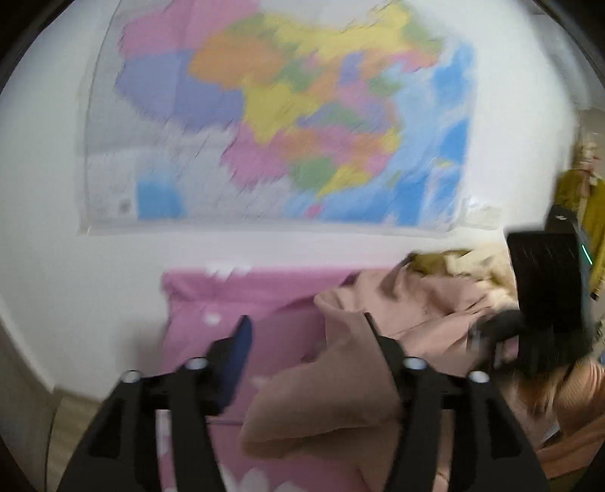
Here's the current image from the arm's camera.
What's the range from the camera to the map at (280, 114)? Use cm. 34.0cm
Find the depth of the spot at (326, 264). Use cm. 52.6cm
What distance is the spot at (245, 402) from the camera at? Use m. 0.283m
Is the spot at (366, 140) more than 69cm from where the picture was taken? nope
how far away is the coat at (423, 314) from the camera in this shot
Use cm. 45.6cm
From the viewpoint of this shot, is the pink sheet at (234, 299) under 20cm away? nope
